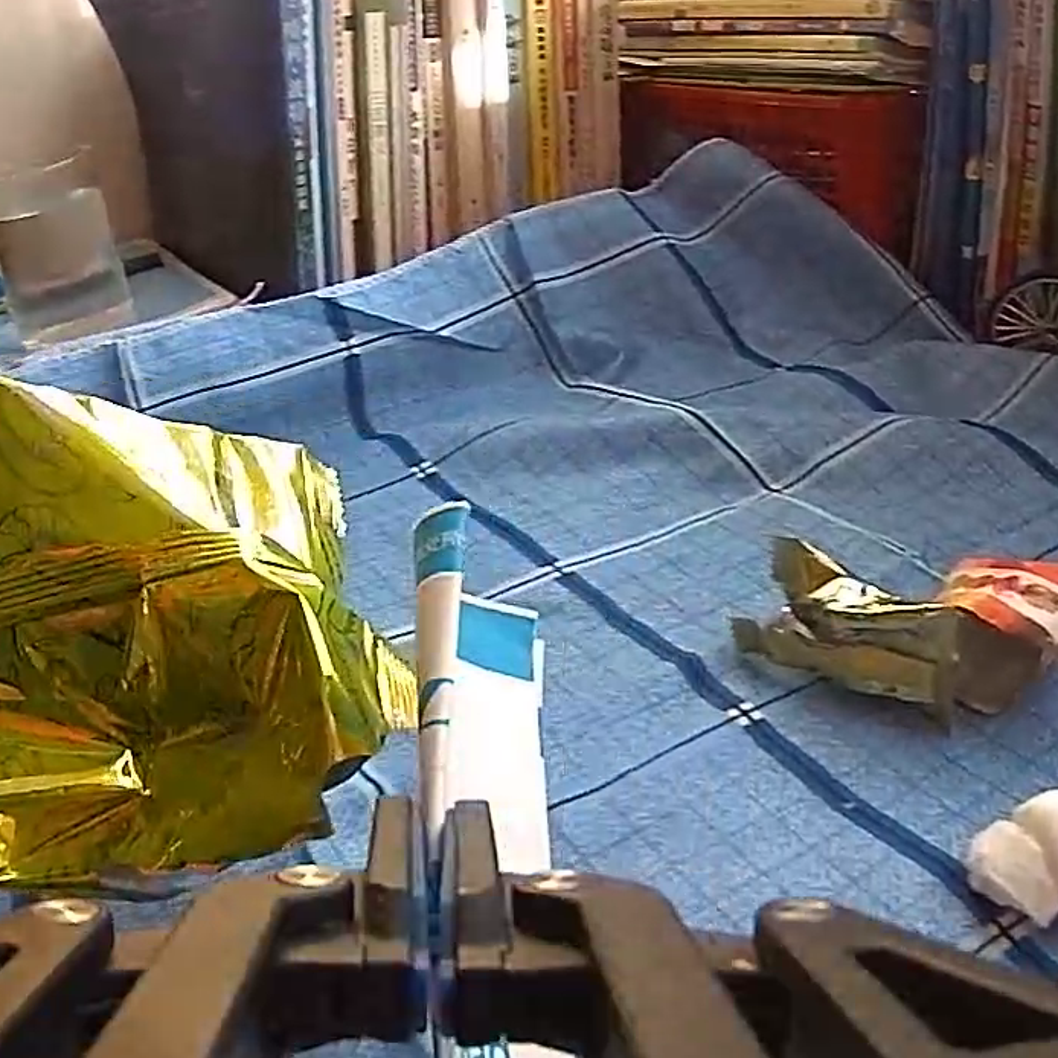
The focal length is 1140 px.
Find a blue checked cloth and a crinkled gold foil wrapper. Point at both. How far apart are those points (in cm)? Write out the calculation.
Blue checked cloth: pixel (791, 352), depth ≈ 58.3 cm
Crinkled gold foil wrapper: pixel (89, 642), depth ≈ 23.8 cm
Difference across the image ≈ 29.6 cm
Depth difference = 58.3 - 23.8 = 34.5 cm
Straight-line distance = √(difference across the image² + depth difference²) = √(29.6² + 34.5²) = 45.5 cm
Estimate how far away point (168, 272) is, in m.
0.690
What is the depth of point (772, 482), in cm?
46.0
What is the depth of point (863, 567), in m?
0.392
